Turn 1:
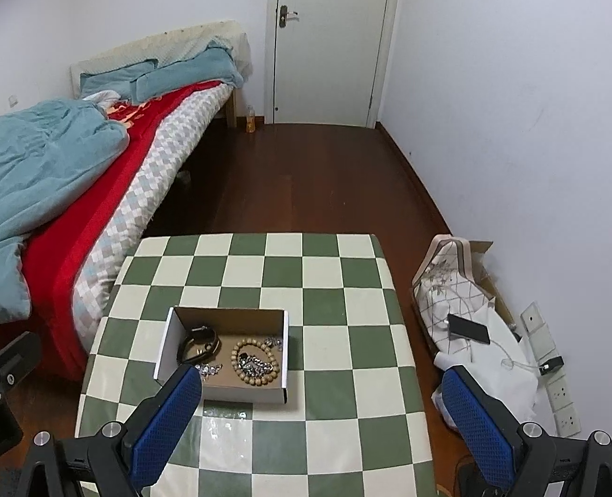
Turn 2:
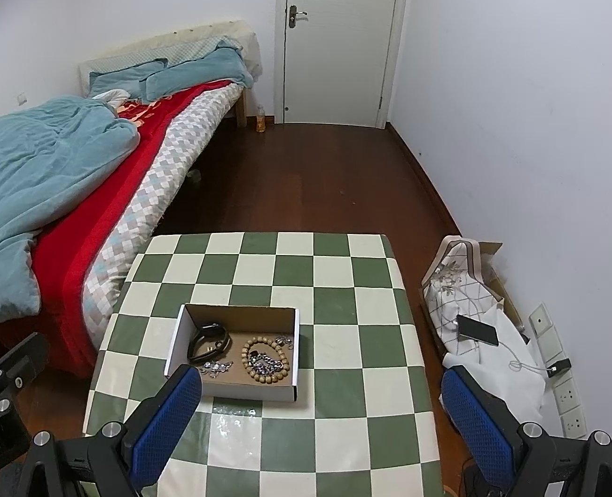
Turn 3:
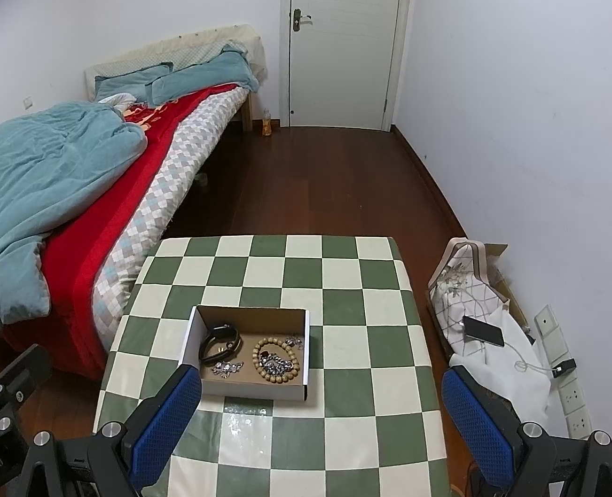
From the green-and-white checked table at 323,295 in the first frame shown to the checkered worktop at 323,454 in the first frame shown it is 28 centimeters.
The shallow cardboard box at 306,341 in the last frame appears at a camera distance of 39 centimeters.
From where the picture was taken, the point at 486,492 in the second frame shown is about 50 centimeters away.
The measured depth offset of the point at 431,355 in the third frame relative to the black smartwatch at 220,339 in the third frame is 42 centimeters.
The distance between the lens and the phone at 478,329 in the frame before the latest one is 73 centimeters.
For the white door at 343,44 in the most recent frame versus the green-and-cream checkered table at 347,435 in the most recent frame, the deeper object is the white door.
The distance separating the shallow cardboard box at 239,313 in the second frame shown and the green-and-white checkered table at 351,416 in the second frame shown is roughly 23 centimeters.
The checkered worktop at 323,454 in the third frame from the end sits 32 centimeters from the camera.
